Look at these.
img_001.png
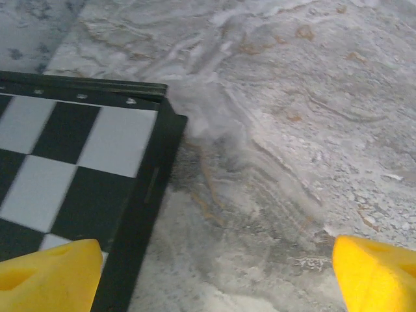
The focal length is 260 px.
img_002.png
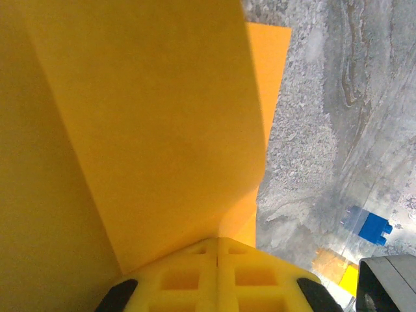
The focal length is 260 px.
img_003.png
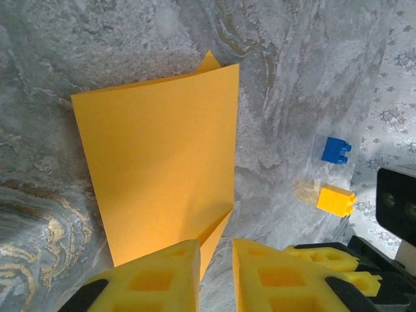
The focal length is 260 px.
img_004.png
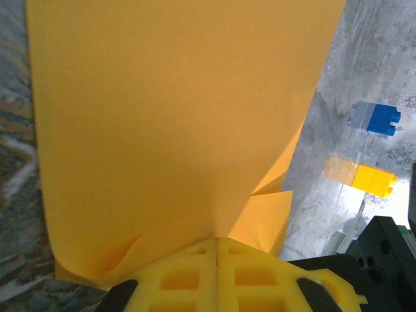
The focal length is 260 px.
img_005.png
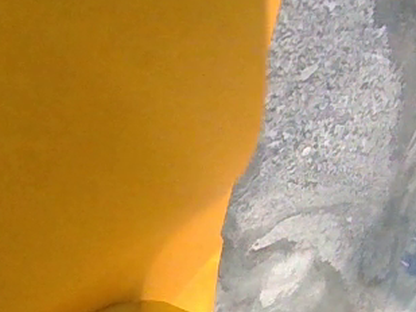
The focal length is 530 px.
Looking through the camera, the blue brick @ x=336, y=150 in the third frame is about 32 cm away.
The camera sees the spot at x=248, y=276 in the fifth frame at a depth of 12 cm.
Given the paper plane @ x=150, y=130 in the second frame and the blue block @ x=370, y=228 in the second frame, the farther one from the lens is the blue block.
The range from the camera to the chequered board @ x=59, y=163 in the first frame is 15 cm.
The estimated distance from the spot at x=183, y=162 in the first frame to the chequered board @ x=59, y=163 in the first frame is 8 cm.
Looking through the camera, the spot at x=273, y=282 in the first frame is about 14 cm away.
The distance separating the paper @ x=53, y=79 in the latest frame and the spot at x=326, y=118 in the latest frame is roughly 8 cm.
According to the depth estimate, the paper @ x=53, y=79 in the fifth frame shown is 6 cm from the camera.
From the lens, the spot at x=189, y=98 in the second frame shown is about 6 cm away.
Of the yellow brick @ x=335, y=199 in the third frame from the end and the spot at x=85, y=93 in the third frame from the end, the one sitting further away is the yellow brick @ x=335, y=199 in the third frame from the end.
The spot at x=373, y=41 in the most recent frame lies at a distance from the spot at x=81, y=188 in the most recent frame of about 8 cm.
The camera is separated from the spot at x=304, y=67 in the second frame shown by 9 cm.
